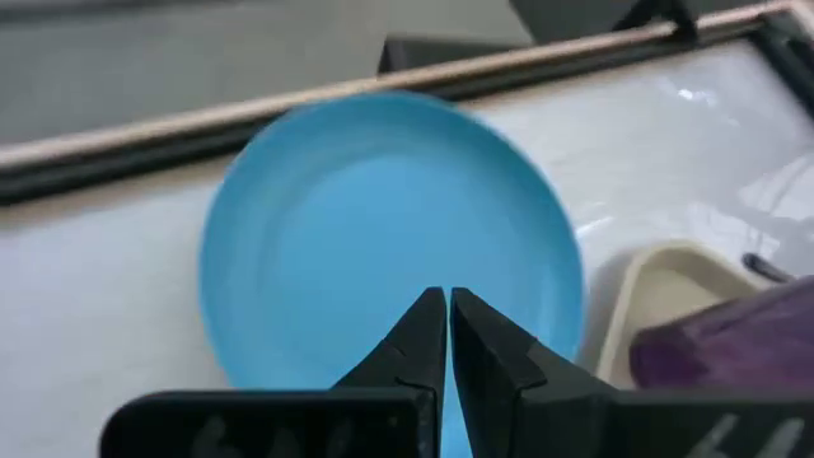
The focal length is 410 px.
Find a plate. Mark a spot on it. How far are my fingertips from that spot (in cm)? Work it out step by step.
Where the fingertips would meet: at (449, 305), depth ≈ 11.0 cm
Plate: at (380, 218), depth ≈ 30.6 cm
Forward = object depth - fingertip depth = 30.6 - 11.0 = 19.6 cm
Right of the fingertips ≈ -3.2 cm
Down from the fingertips ≈ -3.0 cm
Total distance = √(forward² + right² + down²) = √(19.6² + (-3.2)² + (-3.0)²) = 20.1 cm
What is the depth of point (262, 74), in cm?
128.4
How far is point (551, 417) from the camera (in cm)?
4.8
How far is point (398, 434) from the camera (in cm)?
3.6
